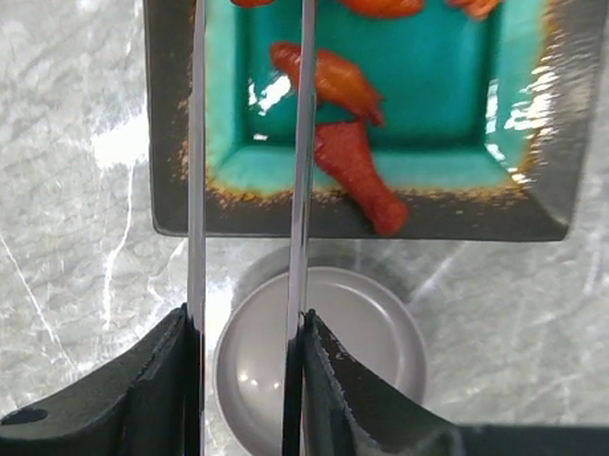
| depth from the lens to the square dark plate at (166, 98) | 24.3 centimeters |
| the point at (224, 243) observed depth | 28.2 centimeters |
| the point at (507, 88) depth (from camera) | 25.9 centimeters |
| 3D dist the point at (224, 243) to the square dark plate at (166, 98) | 8.2 centimeters |
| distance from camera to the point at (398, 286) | 29.1 centimeters |
